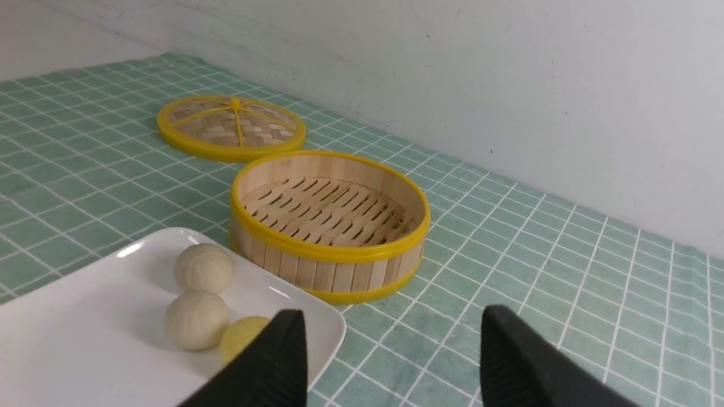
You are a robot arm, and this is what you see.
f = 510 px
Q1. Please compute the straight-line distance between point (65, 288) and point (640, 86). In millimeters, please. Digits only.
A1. 721

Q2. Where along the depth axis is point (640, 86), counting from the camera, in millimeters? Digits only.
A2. 700

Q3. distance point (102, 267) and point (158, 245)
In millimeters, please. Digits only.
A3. 57

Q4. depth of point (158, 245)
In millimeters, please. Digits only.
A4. 523

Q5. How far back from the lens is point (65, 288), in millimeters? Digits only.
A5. 455

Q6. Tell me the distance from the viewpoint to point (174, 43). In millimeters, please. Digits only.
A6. 1135

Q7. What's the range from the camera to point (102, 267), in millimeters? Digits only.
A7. 483

